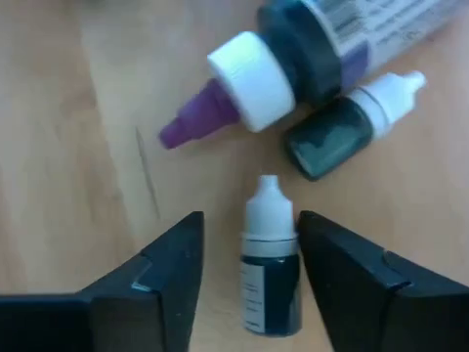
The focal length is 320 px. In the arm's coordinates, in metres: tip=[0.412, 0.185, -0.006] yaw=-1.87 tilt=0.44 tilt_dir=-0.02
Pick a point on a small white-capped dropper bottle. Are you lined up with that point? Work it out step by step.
Small white-capped dropper bottle: pixel (269, 256)
Going straight down, the gripper lands at: (260, 230)
Offset right in the image ≈ 0.004 m
Offset up in the image ≈ -0.005 m
Image right, in the arm's axes = (cos(yaw), sin(yaw)) = (cos(-1.87), sin(-1.87)) = (-0.295, -0.956)
Image up, in the arm's axes = (-sin(yaw), cos(yaw)) = (0.956, -0.295)
Move = offset right * image right + offset up * image up = 0.004 * (-0.295, -0.956) + (-0.005) * (0.956, -0.295) = (-0.006, -0.002) m
Target = tip + move = (0.412, 0.185) + (-0.006, -0.002) = (0.406, 0.183) m
Length of the move = sqrt((-0.006)^2 + (-0.002)^2) = 0.006 m
Lined up (within 0.02 m)? 0.006 < 0.02, so yes
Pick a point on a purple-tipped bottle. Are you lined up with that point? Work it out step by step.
Purple-tipped bottle: pixel (309, 54)
Going straight down, the gripper lands at: (260, 230)
Offset right in the image ≈ 0.014 m
Offset up in the image ≈ 0.048 m
Image right, in the arm's axes = (cos(yaw), sin(yaw)) = (cos(-1.87), sin(-1.87)) = (-0.295, -0.956)
Image up, in the arm's axes = (-sin(yaw), cos(yaw)) = (0.956, -0.295)
Move = offset right * image right + offset up * image up = 0.014 * (-0.295, -0.956) + 0.048 * (0.956, -0.295) = (0.042, -0.028) m
Target = tip + move = (0.412, 0.185) + (0.042, -0.028) = (0.454, 0.157) m
Length of the move = sqrt(0.042^2 + (-0.028)^2) = 0.050 m
Lined up (within 0.02 m)? 0.050 >= 0.02, so no
